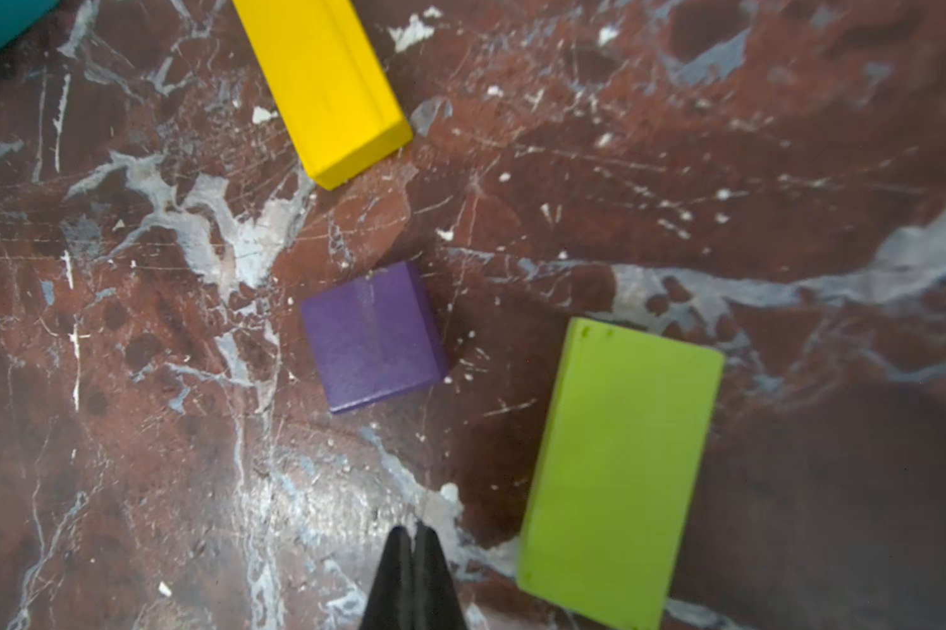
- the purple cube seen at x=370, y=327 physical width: 3 cm.
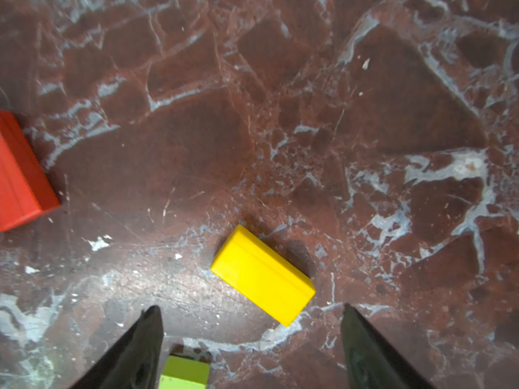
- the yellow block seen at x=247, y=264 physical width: 3 cm.
